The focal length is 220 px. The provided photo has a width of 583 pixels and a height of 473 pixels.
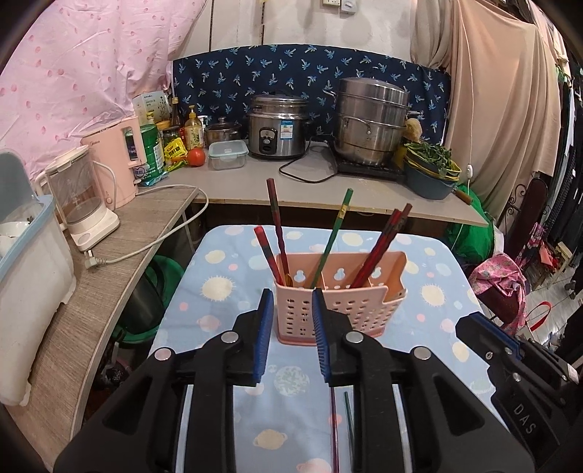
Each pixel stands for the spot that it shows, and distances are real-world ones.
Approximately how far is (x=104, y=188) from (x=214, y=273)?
423mm

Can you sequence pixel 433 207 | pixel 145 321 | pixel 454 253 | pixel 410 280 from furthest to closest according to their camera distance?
pixel 454 253 → pixel 433 207 → pixel 145 321 → pixel 410 280

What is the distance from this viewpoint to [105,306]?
271 millimetres

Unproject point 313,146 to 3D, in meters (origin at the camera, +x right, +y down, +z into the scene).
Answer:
(0.109, -0.455, 1.070)

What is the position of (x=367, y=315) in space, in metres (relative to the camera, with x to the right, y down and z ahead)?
(0.105, 0.111, 0.288)

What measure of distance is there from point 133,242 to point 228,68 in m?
0.94

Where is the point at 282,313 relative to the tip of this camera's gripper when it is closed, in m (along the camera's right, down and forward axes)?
(-0.012, 0.068, 0.155)

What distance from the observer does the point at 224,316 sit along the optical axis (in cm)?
36.8

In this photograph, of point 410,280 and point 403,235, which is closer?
point 410,280

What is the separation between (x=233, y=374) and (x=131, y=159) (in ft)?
2.39

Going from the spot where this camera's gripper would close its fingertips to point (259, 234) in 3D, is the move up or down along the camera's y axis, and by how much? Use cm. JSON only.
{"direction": "up", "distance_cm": 3.6}

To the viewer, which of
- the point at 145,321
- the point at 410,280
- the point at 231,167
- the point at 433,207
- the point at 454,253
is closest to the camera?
the point at 410,280

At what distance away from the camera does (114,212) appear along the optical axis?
0.49 metres

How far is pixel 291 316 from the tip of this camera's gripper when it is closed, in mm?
171

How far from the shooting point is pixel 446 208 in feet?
2.24

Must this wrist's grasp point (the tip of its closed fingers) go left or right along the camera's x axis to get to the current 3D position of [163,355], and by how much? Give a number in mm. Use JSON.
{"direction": "left", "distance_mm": 45}

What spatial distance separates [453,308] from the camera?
14.72 inches

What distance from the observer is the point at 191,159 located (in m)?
0.78

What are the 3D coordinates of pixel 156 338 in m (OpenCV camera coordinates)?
(-0.240, 0.182, 0.313)

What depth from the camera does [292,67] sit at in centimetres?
82.9

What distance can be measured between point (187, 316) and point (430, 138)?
1.21 meters

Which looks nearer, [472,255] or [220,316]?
[220,316]

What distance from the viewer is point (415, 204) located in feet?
2.21

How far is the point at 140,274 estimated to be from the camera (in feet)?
1.16

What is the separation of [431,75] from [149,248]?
4.462 feet

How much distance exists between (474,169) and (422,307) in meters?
1.11
